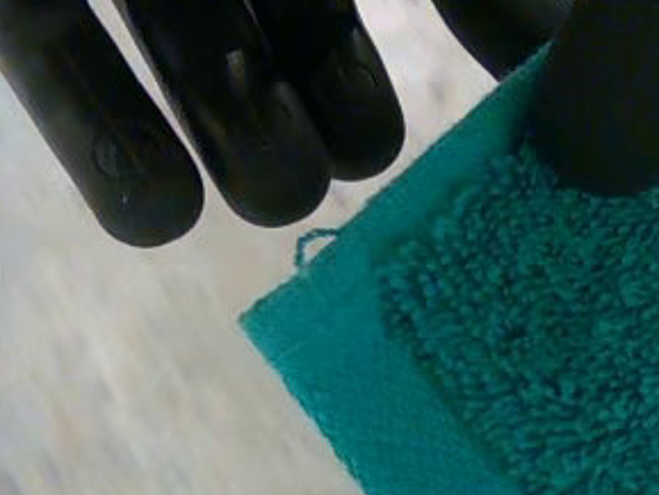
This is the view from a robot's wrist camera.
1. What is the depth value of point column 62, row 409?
About 58.2 cm
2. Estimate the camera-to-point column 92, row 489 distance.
About 55.6 cm
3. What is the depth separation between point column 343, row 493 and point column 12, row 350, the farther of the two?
About 8.6 cm
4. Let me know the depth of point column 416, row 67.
About 62.6 cm
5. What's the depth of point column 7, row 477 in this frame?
About 57.1 cm
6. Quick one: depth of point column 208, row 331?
About 58.0 cm
